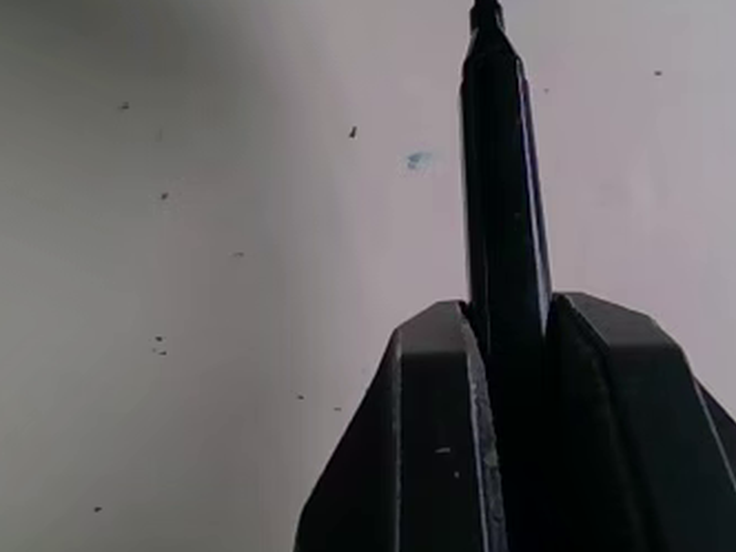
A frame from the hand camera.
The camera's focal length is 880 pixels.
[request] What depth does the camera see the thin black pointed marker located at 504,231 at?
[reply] The thin black pointed marker located at 504,231 sits about 9.3 cm away.
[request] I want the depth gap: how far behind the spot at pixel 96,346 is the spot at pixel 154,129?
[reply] The spot at pixel 154,129 is 2.4 cm farther back.
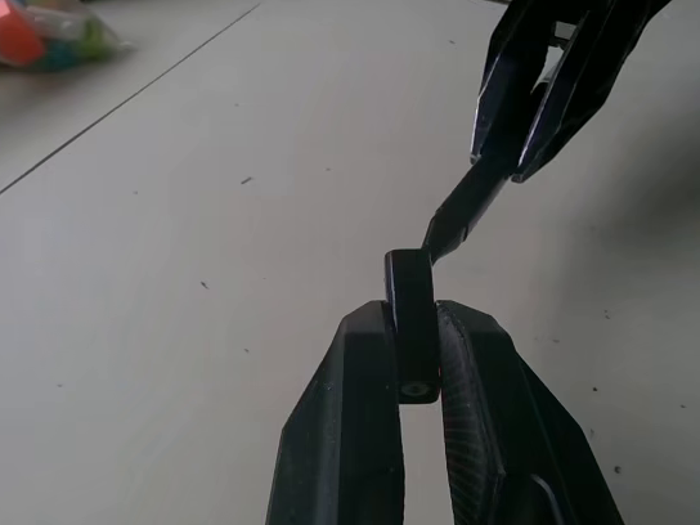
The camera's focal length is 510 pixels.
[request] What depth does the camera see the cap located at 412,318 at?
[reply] The cap located at 412,318 sits about 9.4 cm away.
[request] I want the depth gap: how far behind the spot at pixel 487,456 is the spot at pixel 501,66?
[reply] The spot at pixel 501,66 is 8.1 cm farther back.
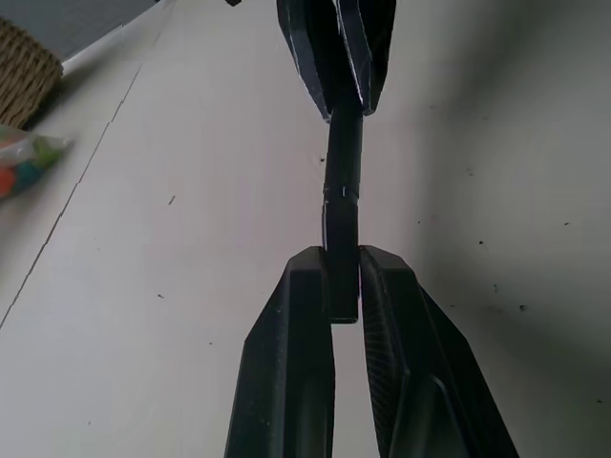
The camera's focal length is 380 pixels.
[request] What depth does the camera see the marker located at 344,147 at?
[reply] The marker located at 344,147 sits about 11.5 cm away.
